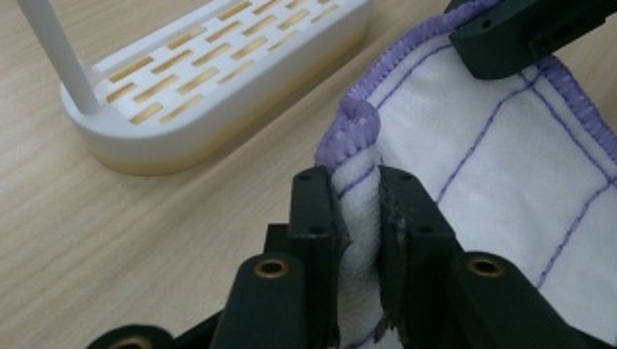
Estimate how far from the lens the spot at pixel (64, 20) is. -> 0.228m
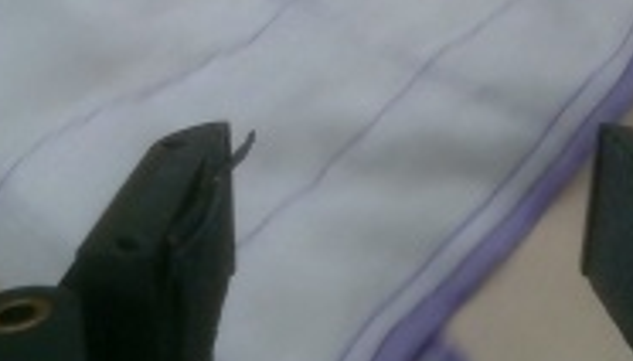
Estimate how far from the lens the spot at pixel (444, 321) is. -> 0.167m
